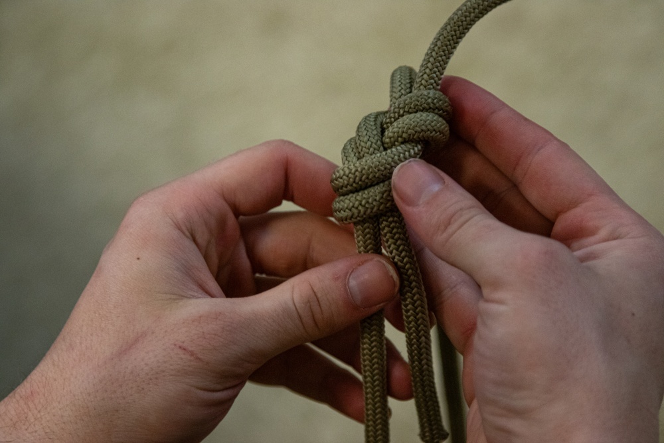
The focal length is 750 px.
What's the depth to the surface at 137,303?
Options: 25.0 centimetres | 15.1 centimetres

25.0 centimetres

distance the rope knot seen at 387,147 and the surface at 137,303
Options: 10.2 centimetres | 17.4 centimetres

10.2 centimetres

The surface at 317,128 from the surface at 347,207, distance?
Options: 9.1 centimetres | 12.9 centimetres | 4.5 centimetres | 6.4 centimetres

12.9 centimetres

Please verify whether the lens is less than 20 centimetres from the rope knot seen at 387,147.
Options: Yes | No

No

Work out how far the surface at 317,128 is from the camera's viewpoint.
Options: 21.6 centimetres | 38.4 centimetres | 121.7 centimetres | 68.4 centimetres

38.4 centimetres

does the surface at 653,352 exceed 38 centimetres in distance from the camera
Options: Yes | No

No

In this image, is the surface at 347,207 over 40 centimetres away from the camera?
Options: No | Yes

No

